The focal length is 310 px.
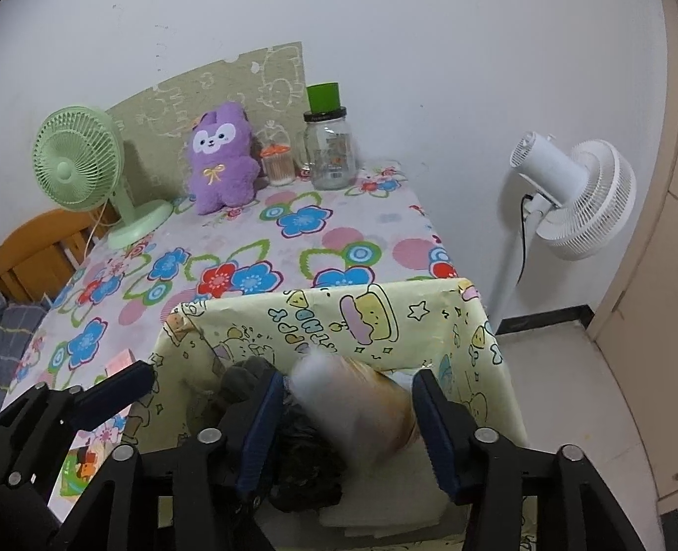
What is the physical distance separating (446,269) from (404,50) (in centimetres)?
46.3

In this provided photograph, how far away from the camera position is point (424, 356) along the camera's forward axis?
0.20 meters

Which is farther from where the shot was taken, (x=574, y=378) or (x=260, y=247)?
(x=574, y=378)

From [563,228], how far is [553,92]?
347 mm

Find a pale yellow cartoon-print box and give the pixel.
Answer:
(339, 317)

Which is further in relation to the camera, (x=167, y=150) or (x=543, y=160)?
(x=167, y=150)

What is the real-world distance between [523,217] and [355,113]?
0.41m

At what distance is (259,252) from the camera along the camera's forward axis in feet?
1.30

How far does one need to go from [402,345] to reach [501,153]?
0.63 m

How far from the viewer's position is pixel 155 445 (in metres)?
0.13

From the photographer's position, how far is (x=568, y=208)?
1.541 feet

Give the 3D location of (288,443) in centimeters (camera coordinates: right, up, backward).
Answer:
(-2.8, -9.2, -14.7)

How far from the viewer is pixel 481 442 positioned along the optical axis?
65 mm

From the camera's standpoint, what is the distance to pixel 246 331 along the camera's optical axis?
0.625 ft

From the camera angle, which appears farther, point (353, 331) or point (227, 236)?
point (227, 236)

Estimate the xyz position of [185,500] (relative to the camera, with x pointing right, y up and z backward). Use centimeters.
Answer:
(-3.3, -4.7, -4.6)

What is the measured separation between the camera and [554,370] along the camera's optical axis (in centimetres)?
91.3

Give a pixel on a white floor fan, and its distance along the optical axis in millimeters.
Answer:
(572,193), 453 millimeters

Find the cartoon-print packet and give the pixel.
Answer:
(354, 416)

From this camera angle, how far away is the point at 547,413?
797 mm

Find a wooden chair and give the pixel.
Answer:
(28, 252)

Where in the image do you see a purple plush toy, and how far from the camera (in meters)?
(223, 159), 0.490 meters
